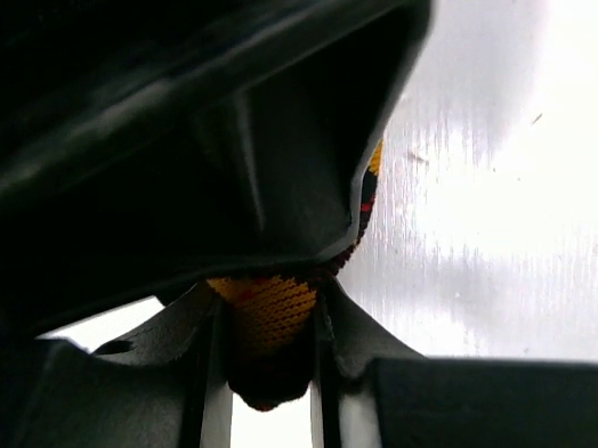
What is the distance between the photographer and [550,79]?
13.8cm

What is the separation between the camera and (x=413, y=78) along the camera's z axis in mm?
141

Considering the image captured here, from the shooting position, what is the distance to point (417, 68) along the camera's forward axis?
0.14 meters

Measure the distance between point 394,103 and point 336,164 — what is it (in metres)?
0.02

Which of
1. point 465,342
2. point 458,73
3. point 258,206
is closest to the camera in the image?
point 258,206

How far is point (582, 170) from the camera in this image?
5.66 inches

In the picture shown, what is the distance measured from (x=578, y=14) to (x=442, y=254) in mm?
85

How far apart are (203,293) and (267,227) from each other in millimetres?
37

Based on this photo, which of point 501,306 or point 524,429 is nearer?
point 524,429

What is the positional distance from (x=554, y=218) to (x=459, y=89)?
5.4cm

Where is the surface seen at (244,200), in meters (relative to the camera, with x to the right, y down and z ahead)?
(-0.009, -0.004, 0.070)

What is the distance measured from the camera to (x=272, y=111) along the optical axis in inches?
2.38

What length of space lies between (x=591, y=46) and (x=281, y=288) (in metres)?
0.12

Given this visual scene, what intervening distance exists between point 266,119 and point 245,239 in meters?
0.02

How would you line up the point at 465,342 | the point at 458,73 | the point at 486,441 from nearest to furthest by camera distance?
the point at 486,441 < the point at 458,73 < the point at 465,342

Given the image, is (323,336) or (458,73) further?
(458,73)

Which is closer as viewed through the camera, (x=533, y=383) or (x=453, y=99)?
(x=533, y=383)

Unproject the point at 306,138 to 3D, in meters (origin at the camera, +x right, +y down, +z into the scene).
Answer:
(0.001, -0.013, 0.069)

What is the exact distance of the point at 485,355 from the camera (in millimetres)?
162

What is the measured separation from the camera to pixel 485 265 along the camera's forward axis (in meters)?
0.15

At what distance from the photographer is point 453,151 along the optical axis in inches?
5.72

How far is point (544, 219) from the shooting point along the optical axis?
149 mm

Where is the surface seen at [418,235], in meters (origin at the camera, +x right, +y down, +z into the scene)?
(0.041, 0.004, 0.153)
